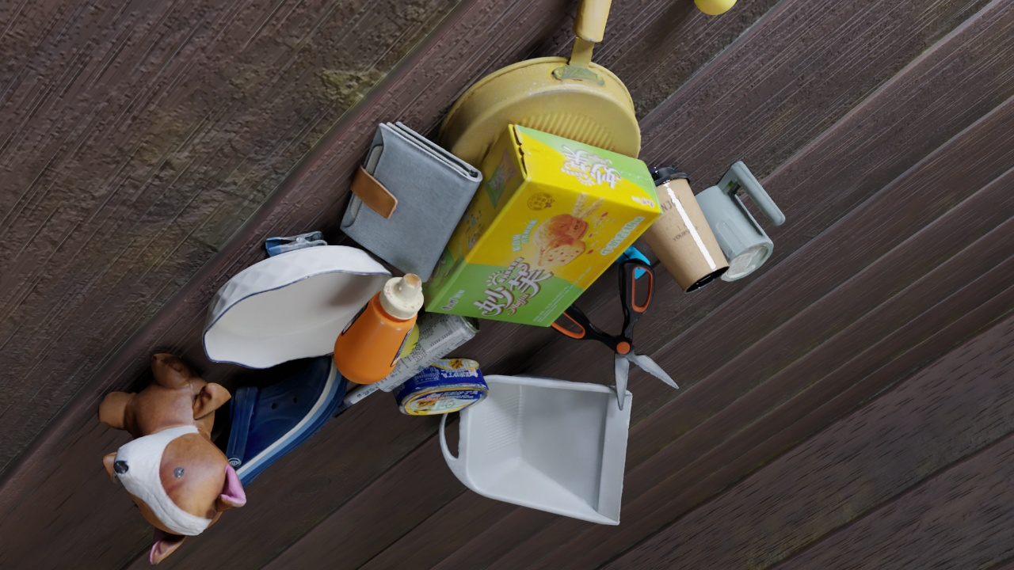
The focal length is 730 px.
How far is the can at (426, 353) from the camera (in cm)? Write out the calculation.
Opposite edges: (376, 386), (475, 319)
Real size ≈ 15.0 cm
Apparent size = sqrt((475 - 376)^2 + (386 - 319)^2) = 120 px
Depth = focal length * real size / apparent size = 730 * 15.0 / 120 = 91.2 cm
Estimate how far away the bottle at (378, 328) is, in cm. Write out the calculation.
Opposite edges: (421, 281), (342, 374)
Real size ≈ 12.3 cm
Apparent size = sqrt((421 - 342)^2 + (374 - 281)^2) = 122 px
Depth = focal length * real size / apparent size = 730 * 12.3 / 122 = 73.6 cm
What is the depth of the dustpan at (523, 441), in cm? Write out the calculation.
Opposite edges: (440, 447), (627, 447)
Real size ≈ 28.2 cm
Apparent size = 627 - 440 = 187 px
Depth = focal length * real size / apparent size = 730 * 28.2 / 187 = 110.1 cm
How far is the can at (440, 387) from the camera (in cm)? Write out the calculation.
Opposite edges: (397, 405), (481, 371)
Real size ≈ 12.9 cm
Apparent size = sqrt((481 - 397)^2 + (405 - 371)^2) = 91 px
Depth = focal length * real size / apparent size = 730 * 12.9 / 91 = 103.5 cm
